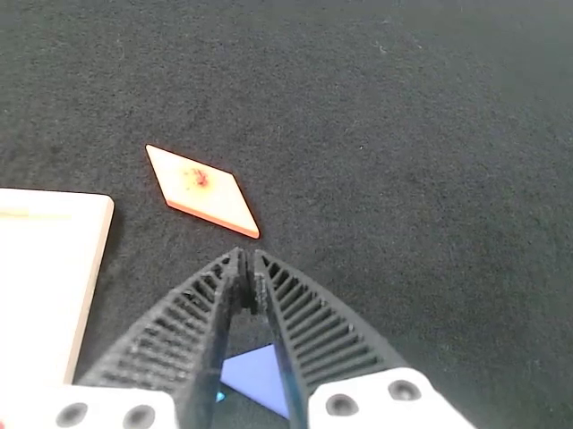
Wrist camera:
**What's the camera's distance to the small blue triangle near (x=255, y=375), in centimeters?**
16.0 centimeters

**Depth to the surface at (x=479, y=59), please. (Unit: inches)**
10.9 inches

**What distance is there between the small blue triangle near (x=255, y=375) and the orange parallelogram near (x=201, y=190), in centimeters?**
8.9 centimeters

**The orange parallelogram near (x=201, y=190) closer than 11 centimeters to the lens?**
no

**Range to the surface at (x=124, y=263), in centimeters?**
18.8 centimeters

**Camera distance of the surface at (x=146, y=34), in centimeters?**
26.3 centimeters

